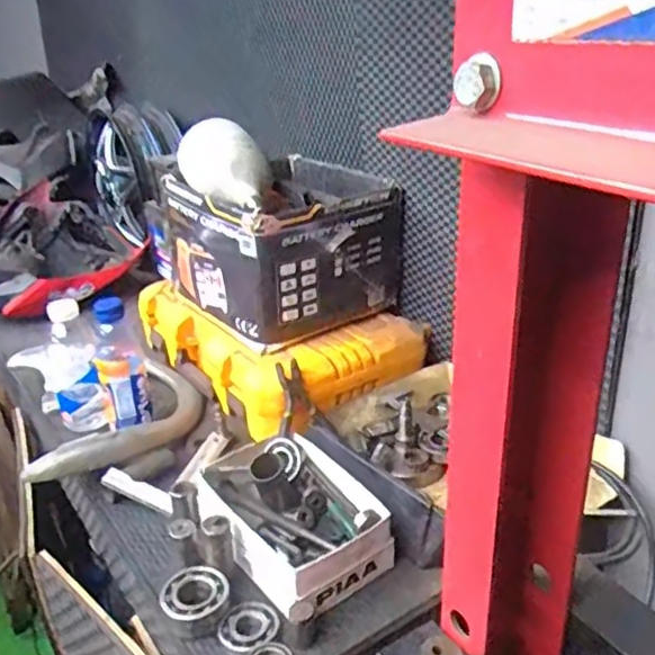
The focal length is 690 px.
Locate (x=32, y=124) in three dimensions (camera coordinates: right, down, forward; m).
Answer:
(-0.761, -0.524, 1.771)

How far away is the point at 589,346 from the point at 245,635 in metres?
0.46

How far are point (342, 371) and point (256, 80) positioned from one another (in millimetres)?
650

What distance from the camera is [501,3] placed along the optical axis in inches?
12.69

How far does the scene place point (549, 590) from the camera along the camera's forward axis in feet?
1.82

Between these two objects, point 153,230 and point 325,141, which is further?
point 153,230

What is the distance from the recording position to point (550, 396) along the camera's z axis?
1.561ft

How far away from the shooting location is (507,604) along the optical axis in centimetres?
55.8

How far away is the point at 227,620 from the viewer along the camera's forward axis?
701 mm

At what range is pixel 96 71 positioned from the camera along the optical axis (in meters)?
1.74

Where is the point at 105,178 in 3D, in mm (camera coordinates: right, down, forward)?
(-484, -325, 1496)

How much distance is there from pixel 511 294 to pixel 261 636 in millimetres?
473

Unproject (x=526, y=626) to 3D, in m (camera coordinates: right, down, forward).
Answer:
(0.161, 0.242, 0.558)

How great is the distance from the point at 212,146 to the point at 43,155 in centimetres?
80.6

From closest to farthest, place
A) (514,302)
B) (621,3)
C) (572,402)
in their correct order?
(621,3)
(514,302)
(572,402)

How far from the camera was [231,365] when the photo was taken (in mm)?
974

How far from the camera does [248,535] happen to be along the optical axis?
74.0cm

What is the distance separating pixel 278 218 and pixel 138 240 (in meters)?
0.80

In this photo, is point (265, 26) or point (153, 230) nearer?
point (265, 26)

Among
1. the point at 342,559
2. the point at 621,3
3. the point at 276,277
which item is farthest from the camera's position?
the point at 276,277

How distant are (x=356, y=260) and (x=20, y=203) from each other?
2.760 ft

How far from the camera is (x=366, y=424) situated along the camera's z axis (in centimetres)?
96.2

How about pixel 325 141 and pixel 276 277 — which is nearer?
pixel 276 277
